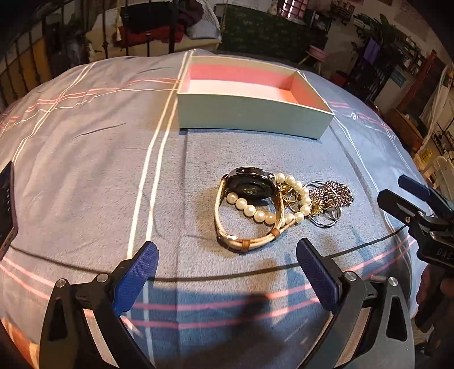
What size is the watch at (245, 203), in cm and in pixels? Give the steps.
Real size ≈ 6.2 cm
Edges: (232, 170), (262, 245)
Size in the image = √((262 − 232)² + (245 − 170)²) = 81 px
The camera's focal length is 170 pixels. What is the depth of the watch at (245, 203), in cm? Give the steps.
Depth = focal length × real size / size in the image = 170 × 6.2 / 81 = 13.0 cm
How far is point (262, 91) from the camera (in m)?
0.275
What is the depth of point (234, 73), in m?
0.265
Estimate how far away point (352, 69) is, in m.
1.122
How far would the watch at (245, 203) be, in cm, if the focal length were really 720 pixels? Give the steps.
Depth = focal length × real size / size in the image = 720 × 6.2 / 81 = 55.1 cm
